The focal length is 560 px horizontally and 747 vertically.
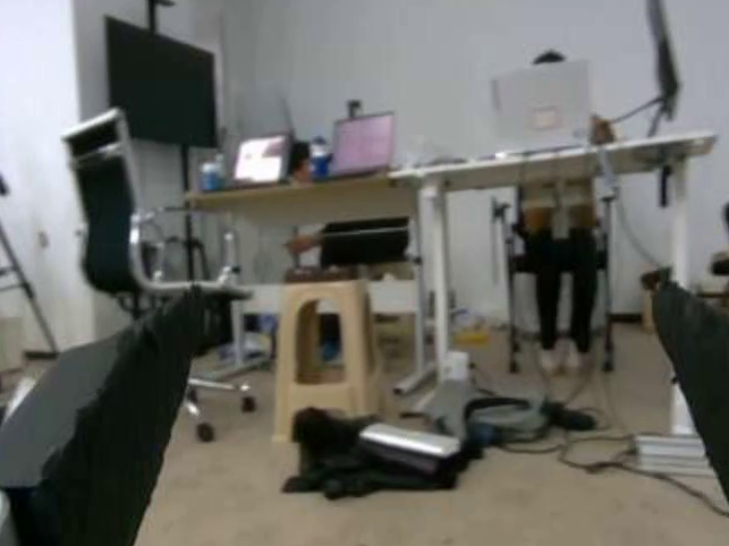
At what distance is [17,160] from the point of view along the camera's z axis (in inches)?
157.90

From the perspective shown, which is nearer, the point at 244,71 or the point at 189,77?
the point at 189,77

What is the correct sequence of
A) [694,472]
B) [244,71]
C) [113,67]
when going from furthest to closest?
[244,71] > [113,67] > [694,472]

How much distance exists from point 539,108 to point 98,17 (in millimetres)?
3037

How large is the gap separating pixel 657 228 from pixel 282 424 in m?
2.956

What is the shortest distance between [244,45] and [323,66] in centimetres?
96.1

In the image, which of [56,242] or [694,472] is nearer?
[694,472]

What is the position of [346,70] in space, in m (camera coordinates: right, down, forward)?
(-0.150, -1.328, 4.931)

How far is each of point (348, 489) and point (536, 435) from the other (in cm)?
69.4

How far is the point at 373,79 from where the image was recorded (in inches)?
188.87

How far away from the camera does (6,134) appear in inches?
159.52

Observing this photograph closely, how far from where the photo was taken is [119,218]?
208.7 cm

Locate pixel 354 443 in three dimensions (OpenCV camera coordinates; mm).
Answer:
(-29, 397, 1698)

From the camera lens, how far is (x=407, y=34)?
4.610 metres

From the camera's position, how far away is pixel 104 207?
2.142 m

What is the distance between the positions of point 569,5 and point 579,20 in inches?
4.58

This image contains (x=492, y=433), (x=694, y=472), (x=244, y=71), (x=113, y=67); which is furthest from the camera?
(x=244, y=71)

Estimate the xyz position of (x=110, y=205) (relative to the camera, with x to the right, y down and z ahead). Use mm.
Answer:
(-946, -187, 2118)

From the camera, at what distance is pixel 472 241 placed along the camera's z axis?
14.176ft

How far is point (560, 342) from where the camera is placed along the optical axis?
2.705m

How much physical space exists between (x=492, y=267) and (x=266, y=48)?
272.0cm

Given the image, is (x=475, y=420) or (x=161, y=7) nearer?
(x=475, y=420)

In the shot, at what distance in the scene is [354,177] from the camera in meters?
2.477
